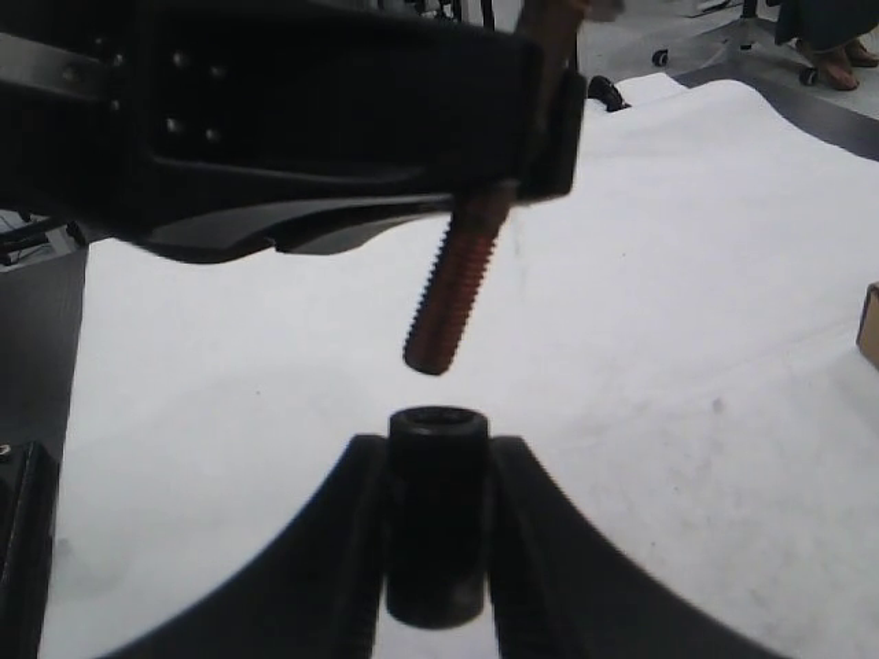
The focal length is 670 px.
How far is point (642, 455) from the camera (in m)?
0.330
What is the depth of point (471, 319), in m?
0.439
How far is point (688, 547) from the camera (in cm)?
28.8
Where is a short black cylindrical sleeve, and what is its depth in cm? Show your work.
Position in the image: (437, 529)
Edge pixels: (438, 629), (440, 407)
Span in the image = √((440 − 438)² + (629 − 407)²) = 222 px
Actual span ≈ 3.5 cm
Depth = focal length × actual span ÷ span in the image = 670 × 3.5 ÷ 222 = 10.6 cm
